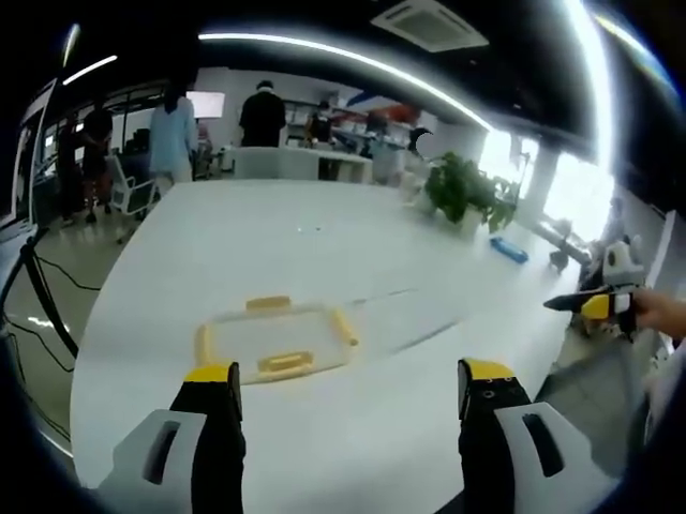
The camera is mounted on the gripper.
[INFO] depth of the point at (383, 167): 7 ft
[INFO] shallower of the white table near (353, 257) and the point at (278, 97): the white table near (353, 257)
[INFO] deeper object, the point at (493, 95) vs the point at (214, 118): the point at (493, 95)
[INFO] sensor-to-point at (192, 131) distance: 5 ft
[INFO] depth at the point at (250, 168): 3 ft
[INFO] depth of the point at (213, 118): 7 ft
